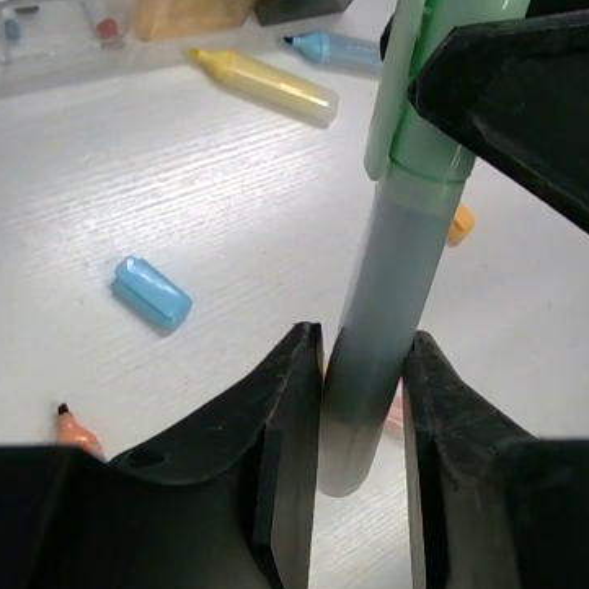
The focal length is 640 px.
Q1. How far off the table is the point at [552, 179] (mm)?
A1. 306 mm

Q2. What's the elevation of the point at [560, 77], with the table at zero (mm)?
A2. 315 mm

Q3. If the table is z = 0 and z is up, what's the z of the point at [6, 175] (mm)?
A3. 0 mm

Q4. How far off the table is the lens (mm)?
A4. 380 mm

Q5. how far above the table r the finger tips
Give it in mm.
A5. 246 mm

